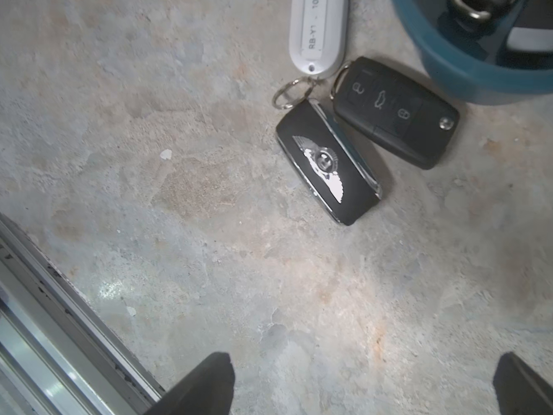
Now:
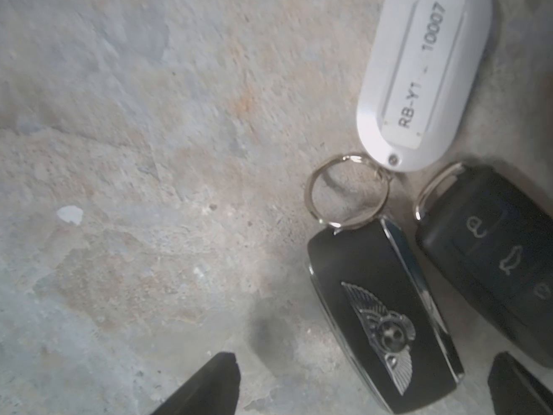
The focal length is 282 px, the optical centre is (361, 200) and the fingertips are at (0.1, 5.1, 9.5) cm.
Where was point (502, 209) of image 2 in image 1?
[369, 74]
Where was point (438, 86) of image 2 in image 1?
[324, 23]
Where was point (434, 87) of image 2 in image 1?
[322, 24]
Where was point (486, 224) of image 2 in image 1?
[362, 85]
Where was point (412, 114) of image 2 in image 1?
[314, 41]
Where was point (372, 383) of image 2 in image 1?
[321, 198]
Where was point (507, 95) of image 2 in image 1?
[373, 21]
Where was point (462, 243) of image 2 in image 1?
[353, 100]
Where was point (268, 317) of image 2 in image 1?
[269, 191]
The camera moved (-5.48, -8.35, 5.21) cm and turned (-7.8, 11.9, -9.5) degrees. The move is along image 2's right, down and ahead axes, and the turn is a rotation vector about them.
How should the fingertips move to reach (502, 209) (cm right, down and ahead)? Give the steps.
Match in image 1: (369, 74)
Lens distortion: small, but non-square pixels can throw off triangulation
Estimated depth ≈ 8.3 cm
Right of the camera = (x - centre x) * depth / focal length = (502 - 361) * 8.3 / 282 = 4.2 cm
Down from the camera = (y - centre y) * depth / focal length = (209 - 200) * 8.3 / 282 = 0.3 cm
From the fingertips = (right, down, depth) - fingertips = (4.2, 0.3, 8.3) - (0.1, 5.1, 9.5) = (4.1, -4.8, -1.2) cm
Between the fingers? no
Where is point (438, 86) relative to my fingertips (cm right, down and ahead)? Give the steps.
Match in image 1: (324, 23)
Lens distortion: small
With the camera's turn undone = (324, 23) rotated by (7.8, -11.9, 9.5) degrees = (293, -55)
Shift in x = 293 - 438 = -145 px
Pixels from centre = 293 - 361 = -68 px
Depth = (focal length * move right - pixels from centre * move ahead) / shift = (282 * (-5.48) - (-68) * 5.21) / (-145) = (-1545.36 - (-354.28)) / (-145) = -1191.08 / (-145) = 8.2 cm
Right of the camera ≈ 2.3 cm
Down from the camera ≈ -3.1 cm
From the fingertips = (right, down, depth) - fingertips = (2.3, -3.1, 8.2) - (0.1, 5.1, 9.5) = (2.2, -8.2, -1.3) cm
Between the fingers? no
